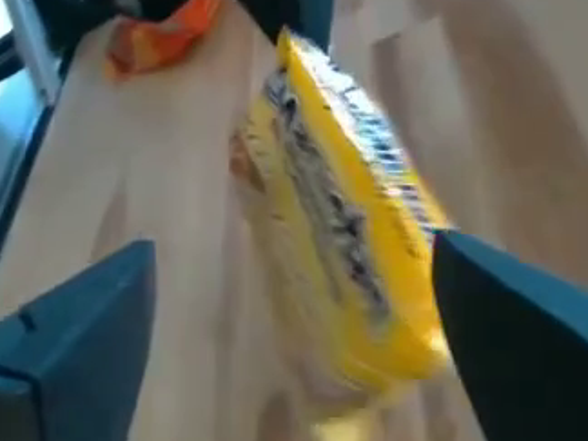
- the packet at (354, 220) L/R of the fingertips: right
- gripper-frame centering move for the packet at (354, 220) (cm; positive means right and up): [2.4, -2.5]
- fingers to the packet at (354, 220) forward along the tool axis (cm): 6.3
